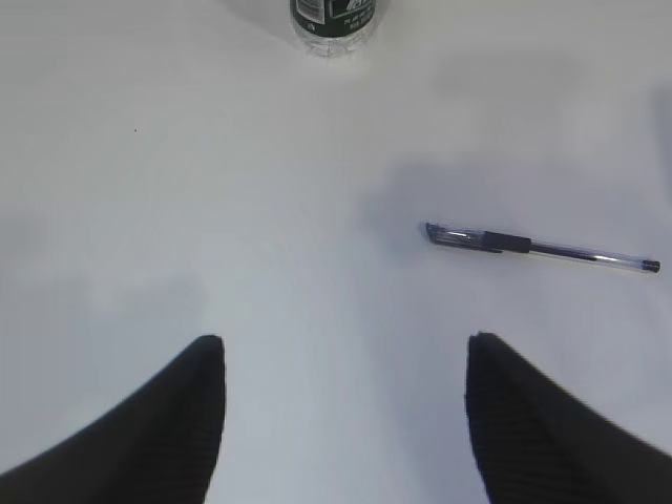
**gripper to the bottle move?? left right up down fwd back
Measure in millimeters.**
Left 7 millimeters, then up 78 millimeters, then forward 270 millimeters.

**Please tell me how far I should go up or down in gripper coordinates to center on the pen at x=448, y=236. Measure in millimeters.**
Down 50 millimeters.

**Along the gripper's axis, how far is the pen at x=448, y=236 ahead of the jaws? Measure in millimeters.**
216 millimeters.

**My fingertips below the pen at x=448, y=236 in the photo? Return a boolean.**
True.

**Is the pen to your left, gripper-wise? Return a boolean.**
False

